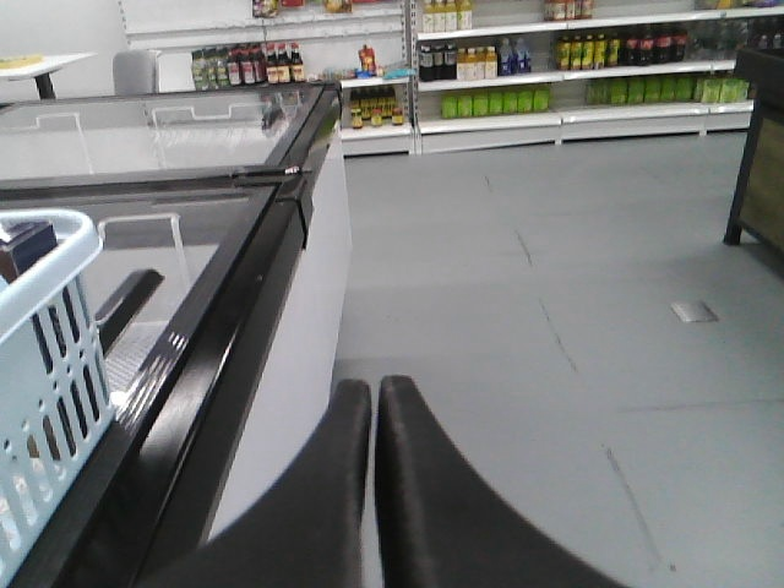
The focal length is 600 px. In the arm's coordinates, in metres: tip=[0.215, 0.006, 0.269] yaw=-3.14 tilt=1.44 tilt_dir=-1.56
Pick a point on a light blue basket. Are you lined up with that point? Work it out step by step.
Light blue basket: at (43, 366)
Going straight down, the gripper lands: below the picture
Gap right in the picture ≈ -0.191 m
Gap up in the picture ≈ 0.184 m
Picture right, in the arm's axes = (cos(yaw), sin(yaw)) = (cos(-3.14), sin(-3.14)) = (-1.000, -0.002)
Picture up, in the arm's axes = (-sin(yaw), cos(yaw)) = (0.002, -1.000)
Move = gap right × picture right + gap up × picture up = -0.191 × (-1.000, -0.002) + 0.184 × (0.002, -1.000) = (0.191, -0.184) m
New position = tip + move = (0.215, 0.006) + (0.191, -0.184) = (0.406, -0.178) m
Length of the move = √(0.191² + (-0.184)²) = 0.265 m
Lined up (within 0.02 m)? 0.265 ≥ 0.02, so no
